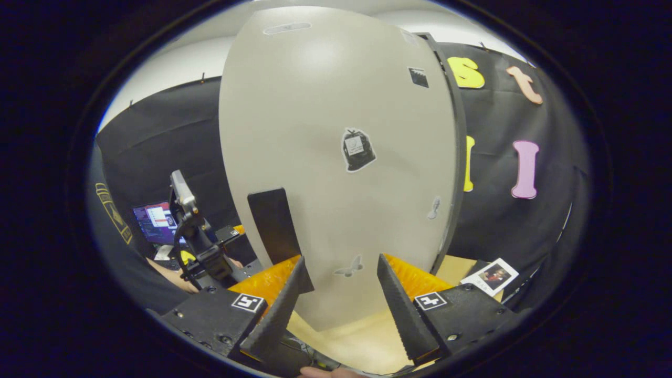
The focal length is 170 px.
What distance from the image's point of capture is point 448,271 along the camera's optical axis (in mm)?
529

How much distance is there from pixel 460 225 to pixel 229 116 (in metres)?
0.886

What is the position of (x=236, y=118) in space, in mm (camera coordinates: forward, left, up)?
(104, 80, 67)

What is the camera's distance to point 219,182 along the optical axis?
2.893ft

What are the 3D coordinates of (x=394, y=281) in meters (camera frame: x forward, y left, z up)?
(0.095, -0.039, -0.069)

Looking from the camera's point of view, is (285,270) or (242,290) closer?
(242,290)

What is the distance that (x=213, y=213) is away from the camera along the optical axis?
3.008 ft

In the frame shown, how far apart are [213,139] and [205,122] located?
0.234 m

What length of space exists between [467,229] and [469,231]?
0.018 m

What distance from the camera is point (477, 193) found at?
567mm

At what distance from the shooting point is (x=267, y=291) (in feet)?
0.270

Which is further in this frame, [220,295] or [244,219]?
[244,219]

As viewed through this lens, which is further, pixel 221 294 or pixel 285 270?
pixel 285 270

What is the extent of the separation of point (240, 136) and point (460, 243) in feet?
3.024

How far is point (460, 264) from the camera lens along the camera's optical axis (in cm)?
54.0

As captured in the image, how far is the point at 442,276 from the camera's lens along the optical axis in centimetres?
51.2

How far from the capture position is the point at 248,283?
0.283 feet
